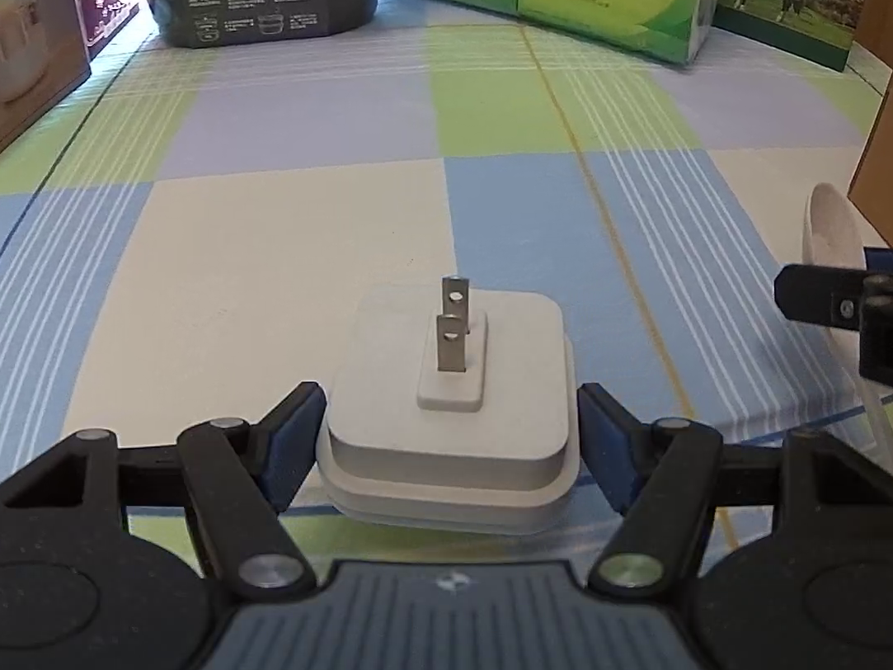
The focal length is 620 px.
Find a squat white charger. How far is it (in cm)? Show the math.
Pixel: (453, 422)
Endpoints: (332, 391), (575, 414)
Size in pixels = √((575 − 332)² + (414 − 391)²) = 244 px
Actual size ≈ 5.4 cm
Depth = focal length × actual size / size in pixels = 620 × 5.4 / 244 = 13.7 cm
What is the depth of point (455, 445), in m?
0.123
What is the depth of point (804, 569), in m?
0.053
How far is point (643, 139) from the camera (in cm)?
32.7
